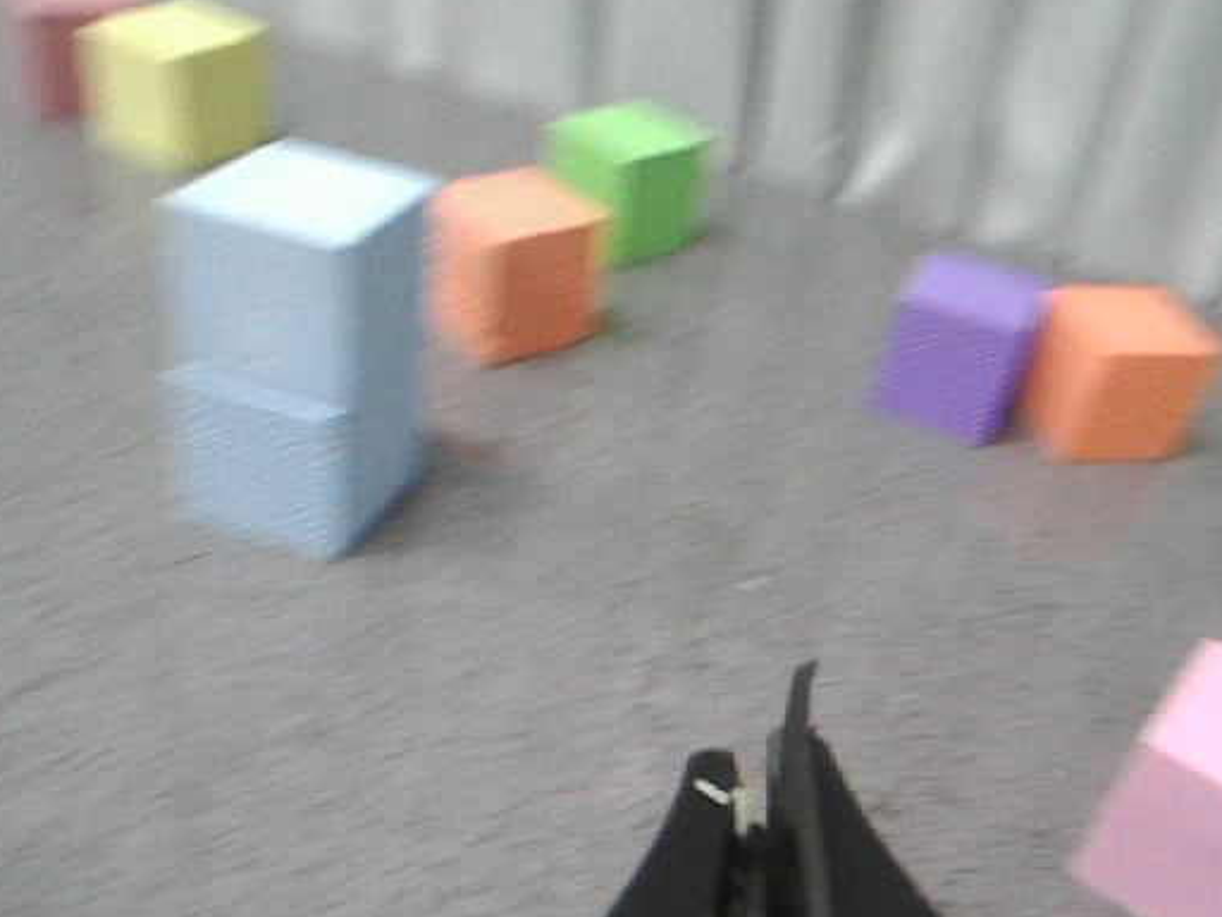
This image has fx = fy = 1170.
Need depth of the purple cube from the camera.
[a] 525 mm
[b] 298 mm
[a] 525 mm

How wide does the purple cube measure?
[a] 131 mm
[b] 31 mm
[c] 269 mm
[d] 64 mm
[d] 64 mm

